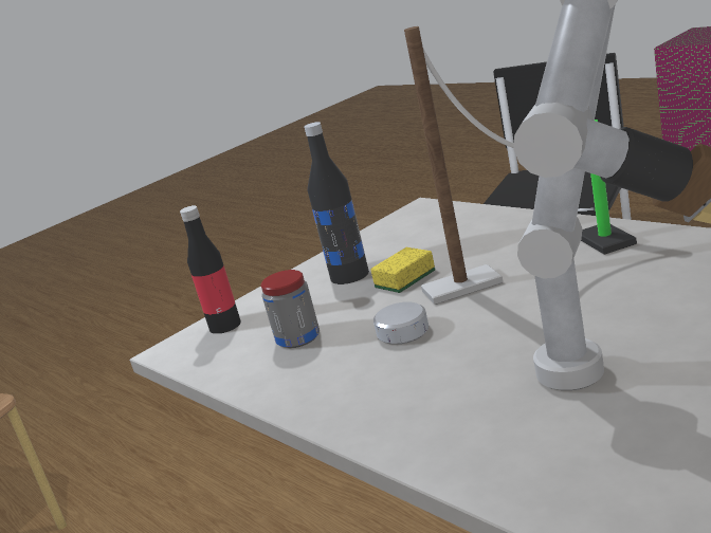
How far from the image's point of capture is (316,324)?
143.3 cm

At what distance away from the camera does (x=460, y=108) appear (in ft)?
4.528

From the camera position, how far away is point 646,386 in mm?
1106

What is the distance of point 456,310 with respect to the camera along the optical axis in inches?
55.79

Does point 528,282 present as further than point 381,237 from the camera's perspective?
No

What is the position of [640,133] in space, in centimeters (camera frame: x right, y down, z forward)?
(29.2, -13.6, 89.4)

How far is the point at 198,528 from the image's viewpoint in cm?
243.7

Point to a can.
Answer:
[401, 323]

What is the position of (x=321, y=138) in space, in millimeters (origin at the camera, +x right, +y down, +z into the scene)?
(-62, -230, 1537)

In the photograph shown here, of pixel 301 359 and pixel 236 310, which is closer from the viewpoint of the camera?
pixel 301 359

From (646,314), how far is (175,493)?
1.780 meters

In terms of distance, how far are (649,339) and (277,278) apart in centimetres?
57.8

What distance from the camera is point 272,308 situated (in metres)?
1.394

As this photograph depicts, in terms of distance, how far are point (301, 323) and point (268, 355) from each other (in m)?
0.080

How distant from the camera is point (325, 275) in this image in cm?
167.8

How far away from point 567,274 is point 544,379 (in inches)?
5.94

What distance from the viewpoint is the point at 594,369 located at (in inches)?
44.33

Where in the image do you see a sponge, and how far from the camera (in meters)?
[402,270], 1.522 meters

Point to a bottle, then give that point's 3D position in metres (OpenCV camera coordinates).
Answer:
[334,214], at (-0.038, -0.095, 1.563)
